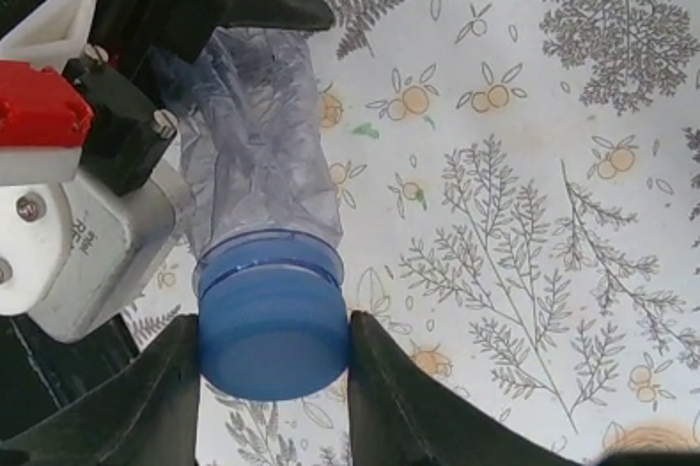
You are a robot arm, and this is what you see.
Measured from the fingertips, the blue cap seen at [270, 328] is 0.7 in away.
